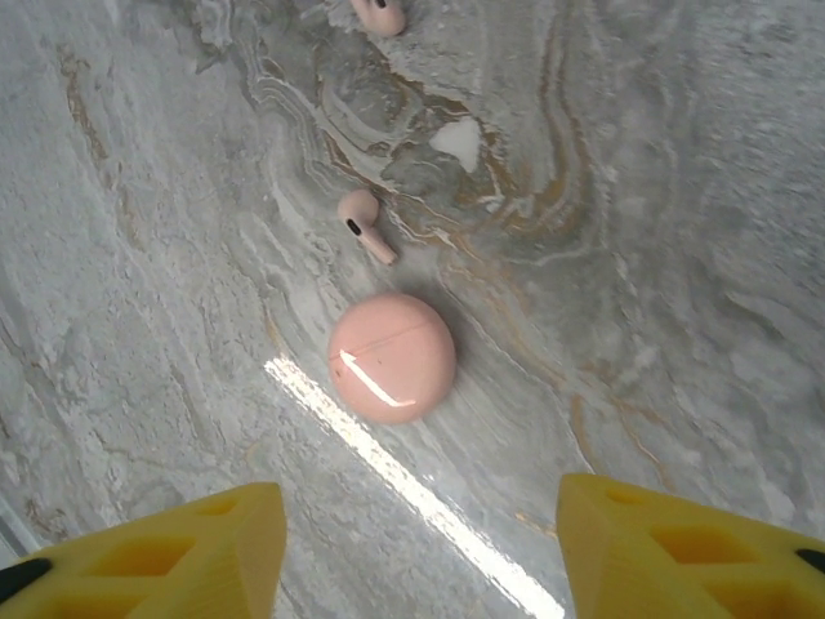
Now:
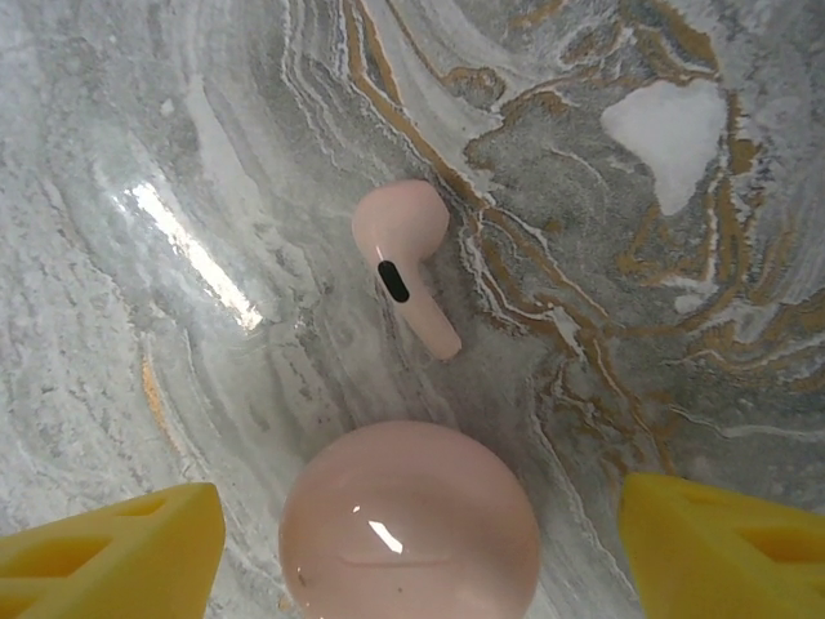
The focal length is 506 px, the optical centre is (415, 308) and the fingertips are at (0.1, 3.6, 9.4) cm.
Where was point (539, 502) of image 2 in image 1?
[460, 331]
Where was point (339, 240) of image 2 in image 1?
[339, 229]
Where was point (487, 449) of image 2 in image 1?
[421, 301]
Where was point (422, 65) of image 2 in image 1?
[356, 149]
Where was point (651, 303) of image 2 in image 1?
[477, 212]
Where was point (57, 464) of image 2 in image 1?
[231, 383]
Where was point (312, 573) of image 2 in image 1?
[341, 367]
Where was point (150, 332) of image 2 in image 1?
[267, 298]
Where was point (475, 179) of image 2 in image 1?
[387, 185]
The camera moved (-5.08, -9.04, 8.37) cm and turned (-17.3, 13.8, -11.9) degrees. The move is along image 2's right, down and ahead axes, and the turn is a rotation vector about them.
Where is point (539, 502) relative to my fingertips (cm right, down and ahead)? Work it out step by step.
In image 1: (460, 331)
Lens distortion: small
Corrected for the turn = (460, 331) rotated by (17.3, -13.8, 11.9) degrees = (347, 171)
Parallax in y = 171 − 502 = -331 px
Pixels from centre = 171 − 308 = -137 px
Depth = (focal length × move down − pixels from centre × move ahead) ÷ parallax = (506 × (-9.04) − (-137) × 8.37) ÷ (-331) = (-4574.24 − (-1146.69)) ÷ (-331) = -3427.55 ÷ (-331) = 10.4 cm
Right of the camera = (x − centre x) × depth ÷ focal length = (539 − 415) × 10.4 ÷ 506 = 2.5 cm
Down from the camera = (y − centre y) × depth ÷ focal length = (502 − 308) × 10.4 ÷ 506 = 4.0 cm
From the fingertips = (right, down, depth) − fingertips = (2.5, 4.0, 10.4) − (0.1, 3.6, 9.4) = (2.4, 0.4, 1.0) cm
Between the fingers? maybe
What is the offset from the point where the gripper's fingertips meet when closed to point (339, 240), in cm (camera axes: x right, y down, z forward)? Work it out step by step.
In image 1: (339, 229)
Lens distortion: small
Corrected for the turn = (339, 229) rotated by (17.3, -13.8, 11.9) degrees = (231, 16)
Parallax in y = 16 − 240 = -224 px
Pixels from centre = 16 − 308 = -292 px
Depth = (focal length × move down − pixels from centre × move ahead) ÷ parallax = (506 × (-9.04) − (-292) × 8.37) ÷ (-224) = (-4574.24 − (-2444.04)) ÷ (-224) = -2130.2 ÷ (-224) = 9.5 cm
Right of the camera = (x − centre x) × depth ÷ focal length = (339 − 415) × 9.5 ÷ 506 = -1.4 cm
Down from the camera = (y − centre y) × depth ÷ focal length = (240 − 308) × 9.5 ÷ 506 = -1.3 cm
From the fingertips = (right, down, depth) − fingertips = (-1.4, -1.3, 9.5) − (0.1, 3.6, 9.4) = (-1.5, -4.9, 0.1) cm
Between the fingers? no
